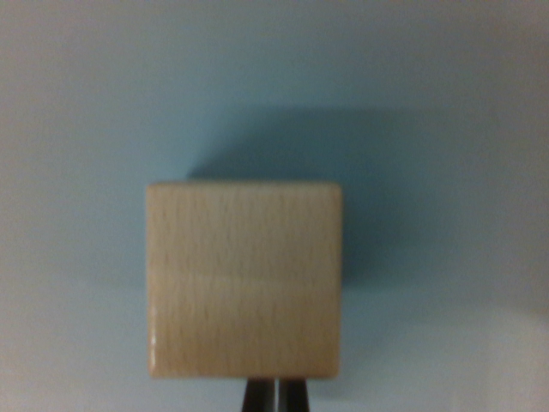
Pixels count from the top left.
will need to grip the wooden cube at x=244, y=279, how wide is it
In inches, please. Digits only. 1.7
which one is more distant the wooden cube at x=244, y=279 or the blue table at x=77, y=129 blue table
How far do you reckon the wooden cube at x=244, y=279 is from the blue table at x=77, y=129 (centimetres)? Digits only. 7.9
